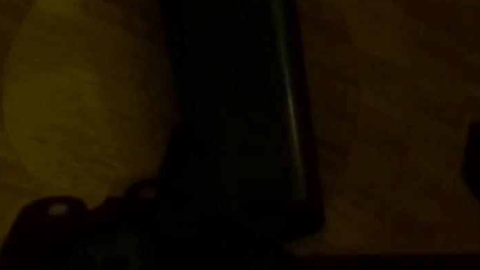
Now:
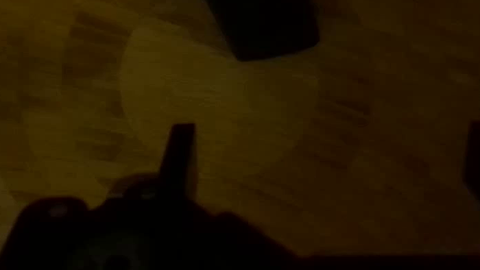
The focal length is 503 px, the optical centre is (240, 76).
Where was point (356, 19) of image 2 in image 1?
[346, 37]
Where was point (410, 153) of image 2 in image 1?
[401, 212]
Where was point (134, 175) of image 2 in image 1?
[8, 222]
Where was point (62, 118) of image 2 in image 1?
out of view
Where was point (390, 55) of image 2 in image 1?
[382, 87]
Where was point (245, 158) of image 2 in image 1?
hidden
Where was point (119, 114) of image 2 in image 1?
out of view
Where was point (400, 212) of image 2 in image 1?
out of view
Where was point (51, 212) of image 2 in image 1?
on the gripper
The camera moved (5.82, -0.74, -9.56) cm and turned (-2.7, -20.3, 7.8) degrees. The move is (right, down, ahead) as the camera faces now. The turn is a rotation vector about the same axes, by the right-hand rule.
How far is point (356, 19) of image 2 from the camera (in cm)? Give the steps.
In image 1: (346, 37)
Lens distortion: small
With the camera's turn undone = (346, 37) rotated by (2.7, 20.3, -7.8) degrees = (548, -25)
Disparity in x = 548 - 356 = 192 px
Pixels from centre = 548 - 240 = 308 px
Depth = (focal length * move right - pixels from centre * move ahead) / disparity = (503 * 5.82 - 308 * (-9.56)) / 192 = (2927.46 - (-2944.48)) / 192 = 5871.94 / 192 = 30.6 cm
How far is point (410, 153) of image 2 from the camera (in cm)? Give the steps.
In image 1: (401, 212)
Lens distortion: small
With the camera's turn undone = (401, 212) rotated by (2.7, 20.3, -7.8) degrees = (650, 172)
Disparity in x = 650 - 410 = 240 px
Pixels from centre = 650 - 240 = 410 px
Depth = (focal length * move right - pixels from centre * move ahead) / disparity = (503 * 5.82 - 410 * (-9.56)) / 240 = (2927.46 - (-3919.6)) / 240 = 6847.06 / 240 = 28.5 cm
